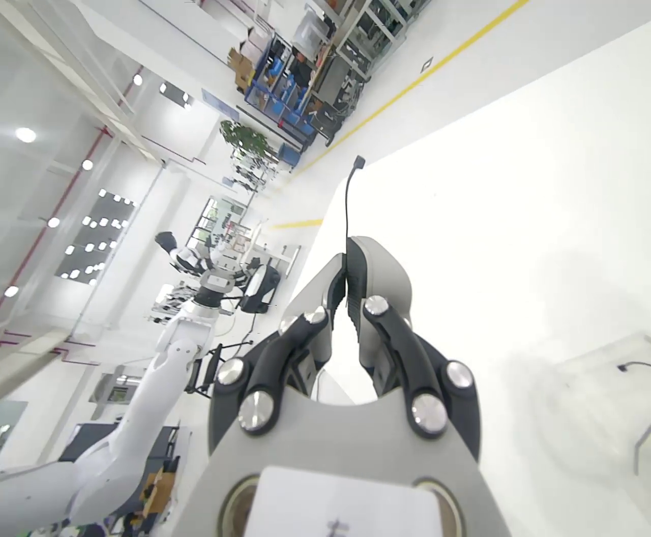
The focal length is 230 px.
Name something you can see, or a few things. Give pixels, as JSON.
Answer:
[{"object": "clear tray", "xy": [600, 367]}, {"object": "thin black zip tie", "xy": [347, 204]}]

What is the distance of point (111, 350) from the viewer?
525.1 centimetres

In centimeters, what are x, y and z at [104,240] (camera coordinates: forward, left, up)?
(570.7, 606.0, 26.6)

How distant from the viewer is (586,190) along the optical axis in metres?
0.249

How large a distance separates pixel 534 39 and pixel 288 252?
307.4 centimetres

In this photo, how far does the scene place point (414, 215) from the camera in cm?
46.1

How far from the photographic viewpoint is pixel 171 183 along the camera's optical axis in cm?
616.5

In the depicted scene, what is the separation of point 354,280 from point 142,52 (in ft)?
18.782

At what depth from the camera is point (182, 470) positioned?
3017 mm

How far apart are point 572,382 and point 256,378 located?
27.7 centimetres

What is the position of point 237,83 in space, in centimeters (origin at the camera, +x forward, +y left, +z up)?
(395.9, 187.3, 293.9)

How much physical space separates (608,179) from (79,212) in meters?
8.486

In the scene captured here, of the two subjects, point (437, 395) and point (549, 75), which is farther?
point (549, 75)

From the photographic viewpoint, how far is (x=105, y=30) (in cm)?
339.2

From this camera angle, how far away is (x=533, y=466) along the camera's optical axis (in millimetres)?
198

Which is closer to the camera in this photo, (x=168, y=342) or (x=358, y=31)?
(x=168, y=342)

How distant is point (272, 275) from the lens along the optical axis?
316.9 cm

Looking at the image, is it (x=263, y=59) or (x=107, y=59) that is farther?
(x=107, y=59)
